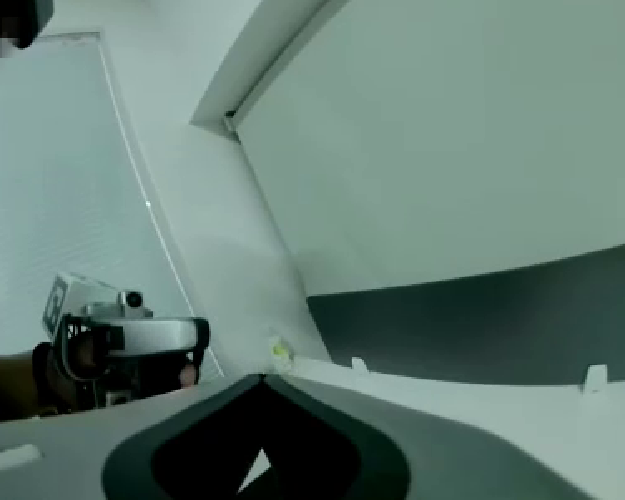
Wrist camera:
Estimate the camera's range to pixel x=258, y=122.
0.848 m
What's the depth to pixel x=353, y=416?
0.072 m
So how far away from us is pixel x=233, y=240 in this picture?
0.870 m
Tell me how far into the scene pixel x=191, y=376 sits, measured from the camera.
0.190 m
